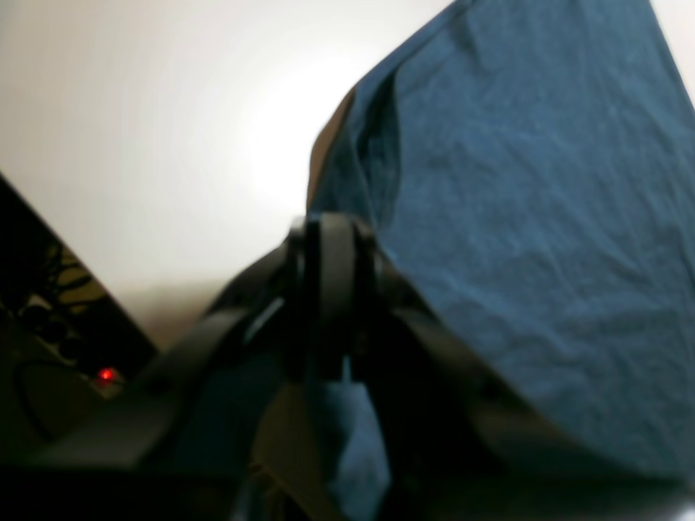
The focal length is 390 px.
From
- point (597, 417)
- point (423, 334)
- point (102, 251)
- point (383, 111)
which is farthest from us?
point (597, 417)

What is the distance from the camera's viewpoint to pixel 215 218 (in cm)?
16.5

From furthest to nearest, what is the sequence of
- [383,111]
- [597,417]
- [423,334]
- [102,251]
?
[597,417]
[383,111]
[102,251]
[423,334]

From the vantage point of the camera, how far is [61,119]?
138mm

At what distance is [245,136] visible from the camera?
0.567ft

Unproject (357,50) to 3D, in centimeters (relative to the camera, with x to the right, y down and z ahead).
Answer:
(0.5, -10.8, 20.3)

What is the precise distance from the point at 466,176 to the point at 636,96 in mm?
203

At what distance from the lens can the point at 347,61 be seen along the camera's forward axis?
0.656 ft

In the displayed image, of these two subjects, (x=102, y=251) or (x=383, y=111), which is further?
(x=383, y=111)

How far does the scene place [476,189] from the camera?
9.49 inches

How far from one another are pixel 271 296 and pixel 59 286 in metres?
0.780

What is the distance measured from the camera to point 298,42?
187 millimetres

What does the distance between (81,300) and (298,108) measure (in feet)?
2.314

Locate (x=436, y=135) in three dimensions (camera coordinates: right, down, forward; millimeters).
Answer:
(50, -70, 227)

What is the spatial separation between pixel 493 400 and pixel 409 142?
17.7 centimetres

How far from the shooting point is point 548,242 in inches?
10.78

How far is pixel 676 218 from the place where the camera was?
14.25 inches

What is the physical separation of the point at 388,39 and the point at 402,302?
7.09 inches

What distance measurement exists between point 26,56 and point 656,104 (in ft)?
1.422

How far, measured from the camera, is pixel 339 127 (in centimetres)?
19.7

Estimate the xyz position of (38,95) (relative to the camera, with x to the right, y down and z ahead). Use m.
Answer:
(-0.112, -0.060, 0.135)

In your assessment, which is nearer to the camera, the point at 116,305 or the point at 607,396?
the point at 116,305

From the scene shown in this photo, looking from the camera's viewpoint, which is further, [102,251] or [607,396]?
[607,396]
